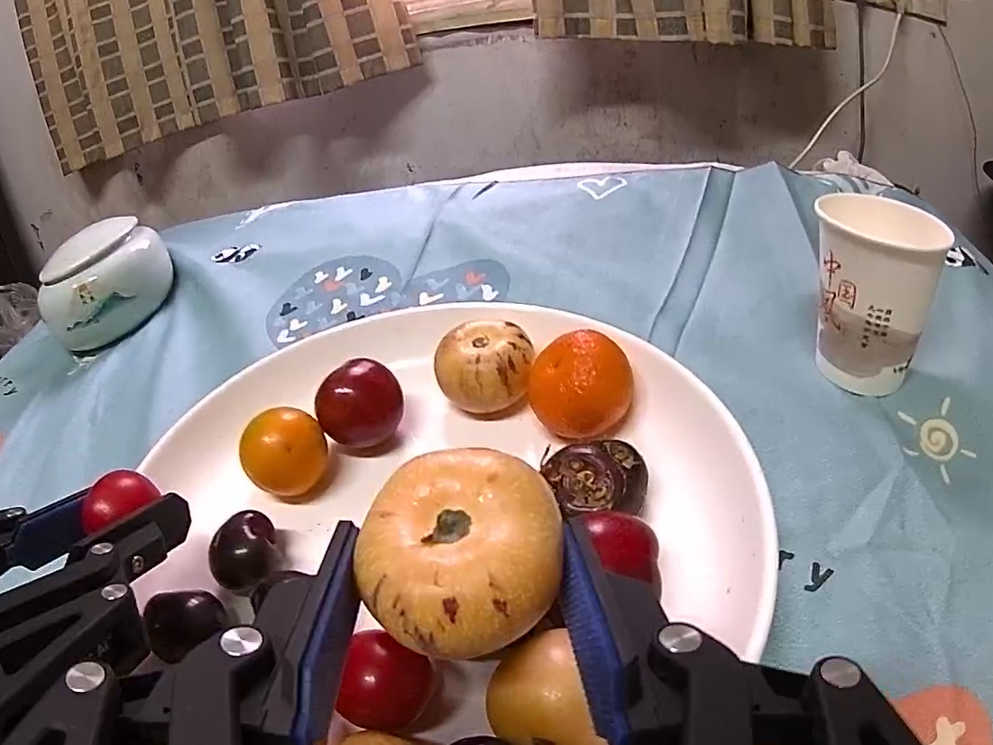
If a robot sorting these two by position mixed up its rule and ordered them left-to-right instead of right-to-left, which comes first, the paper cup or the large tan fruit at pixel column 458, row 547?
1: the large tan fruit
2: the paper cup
1: the large tan fruit
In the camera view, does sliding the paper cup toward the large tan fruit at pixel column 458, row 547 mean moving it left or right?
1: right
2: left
2: left
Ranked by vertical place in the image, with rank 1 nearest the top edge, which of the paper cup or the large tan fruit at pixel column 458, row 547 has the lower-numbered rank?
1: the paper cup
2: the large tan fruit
1: the paper cup
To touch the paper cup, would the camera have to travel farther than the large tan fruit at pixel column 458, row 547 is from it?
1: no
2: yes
2: yes
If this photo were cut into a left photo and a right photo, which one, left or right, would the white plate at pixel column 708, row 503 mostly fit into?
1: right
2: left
1: right
